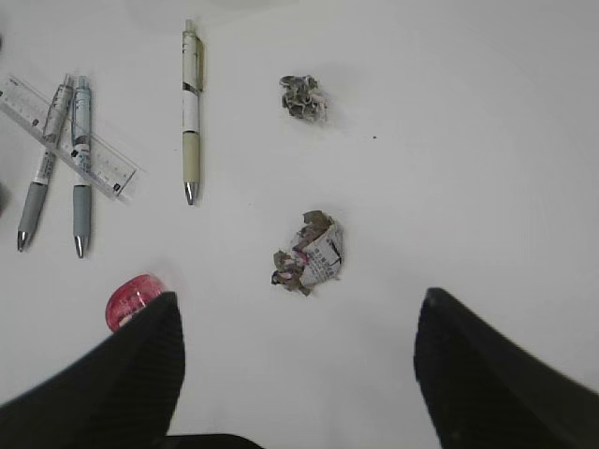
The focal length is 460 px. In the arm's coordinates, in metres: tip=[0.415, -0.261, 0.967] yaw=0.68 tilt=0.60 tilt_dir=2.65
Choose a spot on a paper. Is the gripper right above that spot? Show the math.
Paper: at (313, 261)
Where the gripper would land: (364, 278)
Error right in the image ≈ -0.030 m
Error up in the image ≈ 0.012 m
Image right, in the arm's axes = (cos(yaw), sin(yaw)) = (cos(0.68), sin(0.68)) = (0.778, 0.629)
Image up, in the arm's axes = (-sin(yaw), cos(yaw)) = (-0.629, 0.778)
Move = error right × image right + error up × image up = -0.030 × (0.778, 0.629) + 0.012 × (-0.629, 0.778) = (-0.031, -0.010) m
New position = tip + move = (0.415, -0.261) + (-0.031, -0.010) = (0.384, -0.271) m
Length of the move = √((-0.031)² + (-0.010)²) = 0.033 m
Lined up (within 0.02 m)? 0.033 ≥ 0.02, so no
